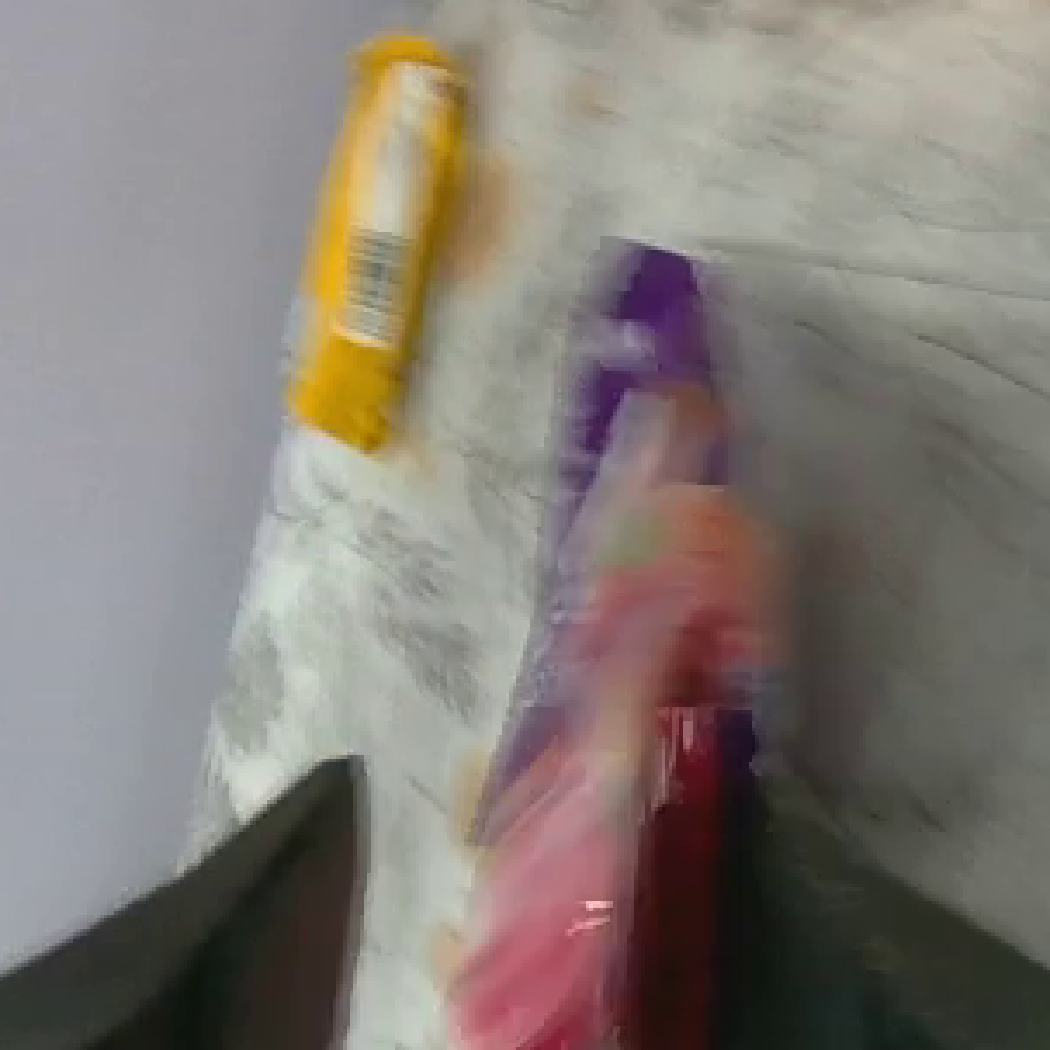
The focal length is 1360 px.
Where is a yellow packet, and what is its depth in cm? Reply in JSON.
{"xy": [386, 192], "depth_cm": 37.9}
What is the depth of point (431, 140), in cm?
37.6
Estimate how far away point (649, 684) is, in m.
0.154
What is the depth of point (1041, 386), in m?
0.198
